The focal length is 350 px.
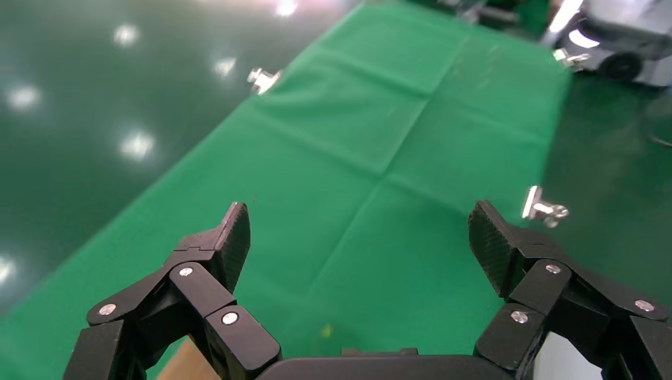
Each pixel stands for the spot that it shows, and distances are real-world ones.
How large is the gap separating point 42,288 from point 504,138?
2.810ft

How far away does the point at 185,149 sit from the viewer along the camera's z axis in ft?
2.120

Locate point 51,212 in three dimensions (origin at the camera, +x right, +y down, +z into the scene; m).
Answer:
(-0.458, 0.030, 0.549)

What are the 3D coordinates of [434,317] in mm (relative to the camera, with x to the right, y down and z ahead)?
(148, 187, 520)

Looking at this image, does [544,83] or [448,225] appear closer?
[448,225]

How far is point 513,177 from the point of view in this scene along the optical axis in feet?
2.223

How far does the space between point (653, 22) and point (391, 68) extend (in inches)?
80.27

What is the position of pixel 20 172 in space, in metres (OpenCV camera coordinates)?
(-0.537, -0.036, 0.580)

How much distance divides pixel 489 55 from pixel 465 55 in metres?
0.068

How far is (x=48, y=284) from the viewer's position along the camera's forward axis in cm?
49.1

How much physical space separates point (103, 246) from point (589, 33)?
2.565 m

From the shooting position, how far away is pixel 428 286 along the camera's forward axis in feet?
1.788

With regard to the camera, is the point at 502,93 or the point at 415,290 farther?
the point at 502,93

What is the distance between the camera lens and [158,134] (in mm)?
658

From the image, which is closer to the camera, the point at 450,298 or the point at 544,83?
the point at 450,298

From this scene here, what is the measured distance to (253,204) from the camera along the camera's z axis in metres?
0.595

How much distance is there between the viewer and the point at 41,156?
60.2cm

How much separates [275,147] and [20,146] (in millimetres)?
448

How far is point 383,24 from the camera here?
94.9 cm

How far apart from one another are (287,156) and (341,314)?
310 mm

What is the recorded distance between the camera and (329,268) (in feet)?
1.787
